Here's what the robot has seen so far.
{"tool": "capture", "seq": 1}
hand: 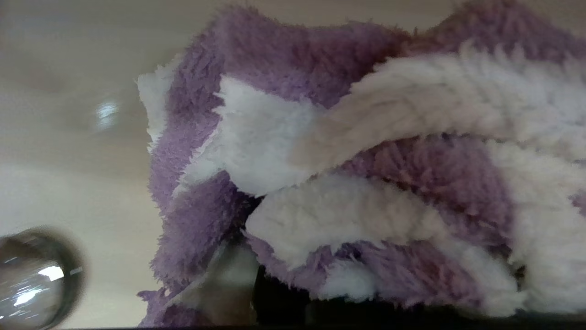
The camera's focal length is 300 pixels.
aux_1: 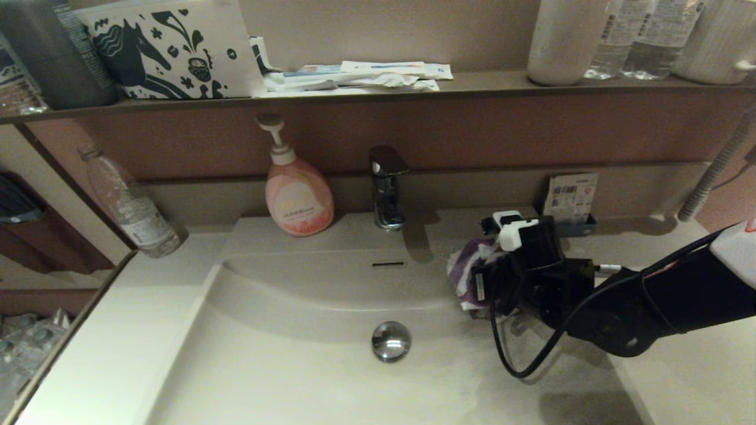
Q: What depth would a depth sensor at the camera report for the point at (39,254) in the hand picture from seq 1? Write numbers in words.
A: One hundred ninety-five millimetres.
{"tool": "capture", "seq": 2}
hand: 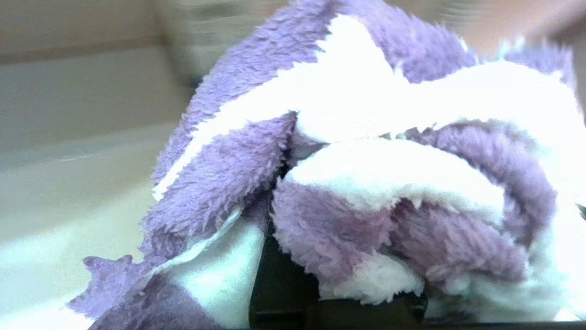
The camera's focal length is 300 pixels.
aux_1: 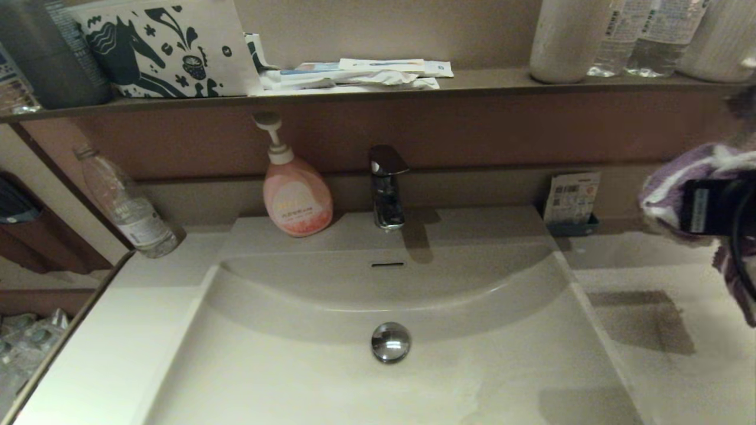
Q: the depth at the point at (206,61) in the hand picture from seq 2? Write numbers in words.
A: Three hundred twelve millimetres.
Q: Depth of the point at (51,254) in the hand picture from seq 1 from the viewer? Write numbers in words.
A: One hundred ninety-five millimetres.
